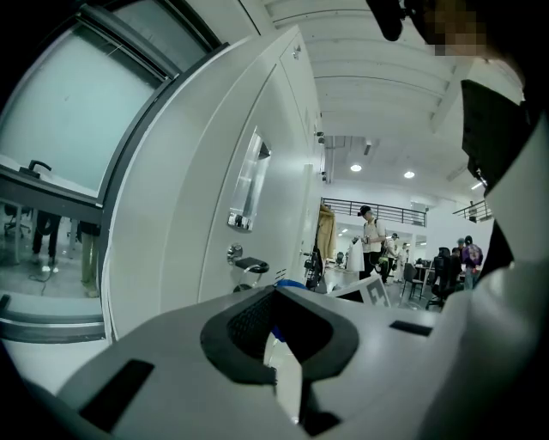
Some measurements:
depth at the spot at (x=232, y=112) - 8.6 cm.
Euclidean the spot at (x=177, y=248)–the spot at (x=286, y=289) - 8.5 cm.
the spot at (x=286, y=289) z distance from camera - 9.9 cm.
